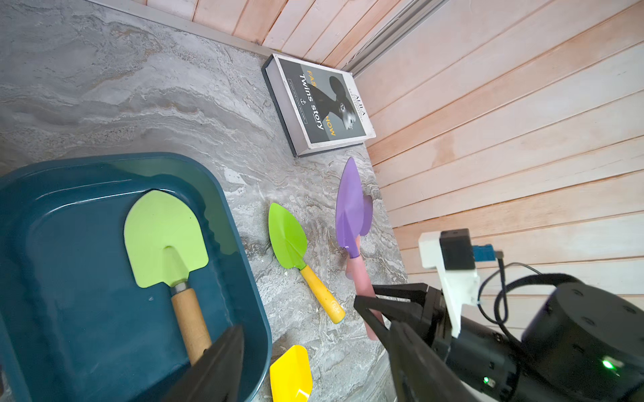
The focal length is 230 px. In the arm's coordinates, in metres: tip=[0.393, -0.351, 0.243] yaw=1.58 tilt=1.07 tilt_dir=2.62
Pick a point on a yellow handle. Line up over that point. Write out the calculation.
Yellow handle: at (327, 300)
Spot straight below the gripper: (184, 317)
Offset right in the picture ≈ 0.205 m
Offset up in the picture ≈ 0.016 m
Picture right, in the arm's axes = (cos(yaw), sin(yaw)) = (cos(1.58), sin(1.58)) = (-0.009, 1.000)
Picture up, in the arm's axes = (-sin(yaw), cos(yaw)) = (-1.000, -0.009)
Move = offset right · picture right + offset up · picture up = 0.205 · (-0.009, 1.000) + 0.016 · (-1.000, -0.009) = (-0.018, 0.205) m
Goal = tip + move = (0.393, -0.351) + (-0.018, 0.205) = (0.375, -0.146) m
Distance to move = √((-0.018)² + 0.205²) = 0.206 m
Already lined up (within 0.02 m)? 0.206 ≥ 0.02, so no
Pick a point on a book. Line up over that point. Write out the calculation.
Book: at (314, 91)
Spot straight below the gripper: (184, 317)
Offset right in the picture ≈ 0.153 m
Offset up in the picture ≈ 0.381 m
Picture right, in the arm's axes = (cos(yaw), sin(yaw)) = (cos(1.58), sin(1.58)) = (-0.009, 1.000)
Picture up, in the arm's axes = (-sin(yaw), cos(yaw)) = (-1.000, -0.009)
Move = offset right · picture right + offset up · picture up = 0.153 · (-0.009, 1.000) + 0.381 · (-1.000, -0.009) = (-0.382, 0.150) m
Goal = tip + move = (0.393, -0.351) + (-0.382, 0.150) = (0.011, -0.201) m
Distance to move = √((-0.382)² + 0.150²) = 0.410 m
Already lined up (within 0.02 m)? 0.410 ≥ 0.02, so no
